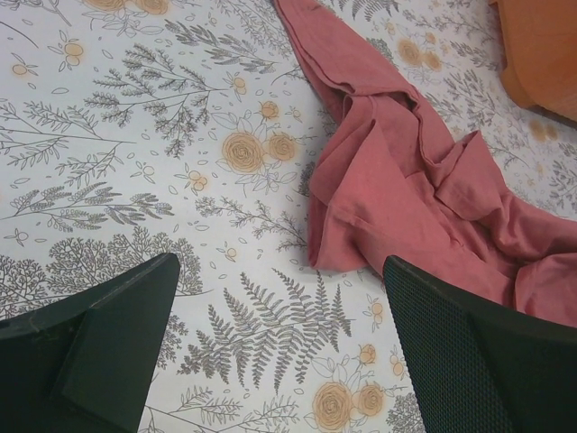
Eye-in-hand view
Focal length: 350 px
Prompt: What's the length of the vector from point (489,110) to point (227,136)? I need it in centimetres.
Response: 40.4

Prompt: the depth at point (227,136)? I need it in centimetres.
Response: 31.9

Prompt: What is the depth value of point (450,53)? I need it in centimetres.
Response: 49.5

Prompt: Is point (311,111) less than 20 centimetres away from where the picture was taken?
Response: No.

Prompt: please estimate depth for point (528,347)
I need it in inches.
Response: 2.4

